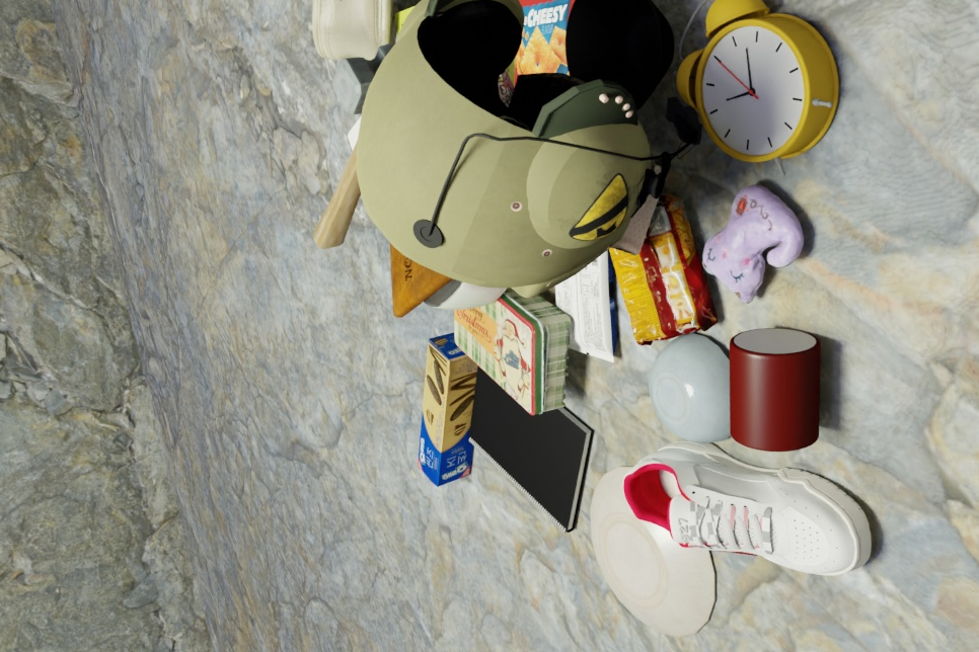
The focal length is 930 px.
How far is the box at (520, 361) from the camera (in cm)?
105.6
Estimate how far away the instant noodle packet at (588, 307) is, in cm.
97.5
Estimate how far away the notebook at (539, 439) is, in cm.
112.7
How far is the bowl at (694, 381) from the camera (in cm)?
87.1
